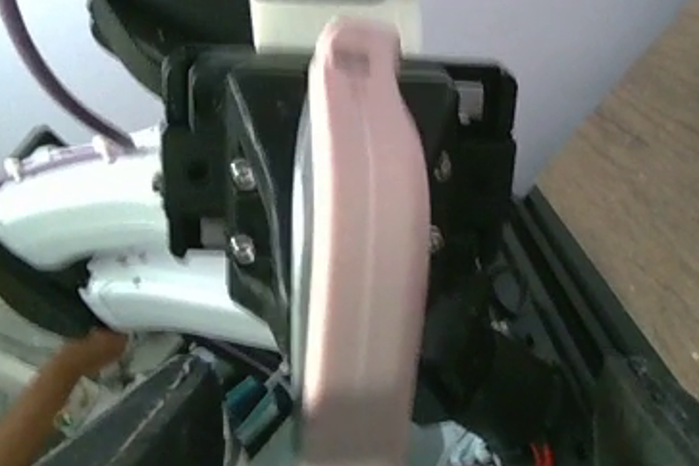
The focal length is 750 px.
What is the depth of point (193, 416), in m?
0.087
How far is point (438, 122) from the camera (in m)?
0.189
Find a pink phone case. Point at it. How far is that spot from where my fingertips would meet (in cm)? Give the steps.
Where the fingertips would meet: pixel (409, 402), depth ≈ 9.5 cm
Pink phone case: pixel (368, 164), depth ≈ 9.6 cm
Forward = object depth - fingertip depth = 9.6 - 9.5 = 0.1 cm
Right of the fingertips ≈ -0.5 cm
Down from the fingertips ≈ -3.0 cm
Distance = √(forward² + right² + down²) = √(0.1² + (-0.5)² + (-3.0)²) = 3.0 cm
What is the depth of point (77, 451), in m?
0.067
